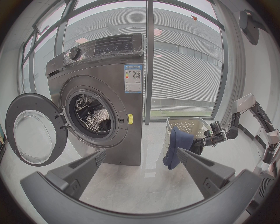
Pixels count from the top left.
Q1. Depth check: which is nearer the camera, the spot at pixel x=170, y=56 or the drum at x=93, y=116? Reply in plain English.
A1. Going with the drum at x=93, y=116.

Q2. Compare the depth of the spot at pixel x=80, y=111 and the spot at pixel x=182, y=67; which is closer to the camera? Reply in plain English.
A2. Should be the spot at pixel x=80, y=111.

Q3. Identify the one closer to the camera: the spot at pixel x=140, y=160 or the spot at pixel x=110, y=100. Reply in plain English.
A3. Looks like the spot at pixel x=110, y=100.

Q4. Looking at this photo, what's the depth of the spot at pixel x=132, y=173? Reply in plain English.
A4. The spot at pixel x=132, y=173 sits about 0.493 metres away.

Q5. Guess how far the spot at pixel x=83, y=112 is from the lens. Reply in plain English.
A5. Estimated at 0.559 metres.

